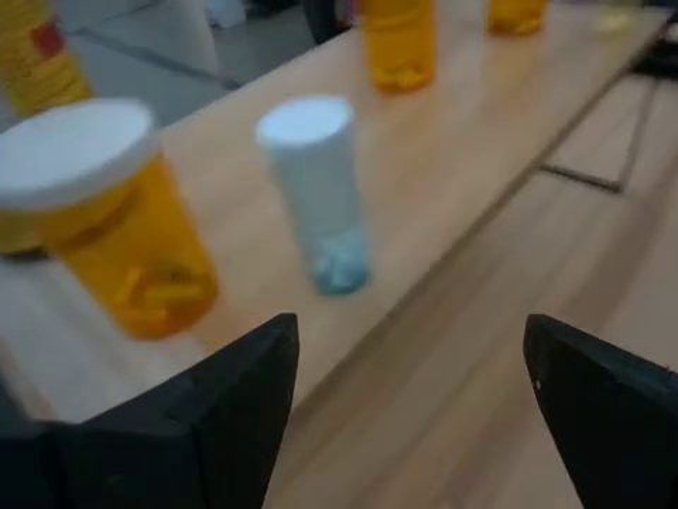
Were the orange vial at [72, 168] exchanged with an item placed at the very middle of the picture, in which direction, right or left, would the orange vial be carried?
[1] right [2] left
1

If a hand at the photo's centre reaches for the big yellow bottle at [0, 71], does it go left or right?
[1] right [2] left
2

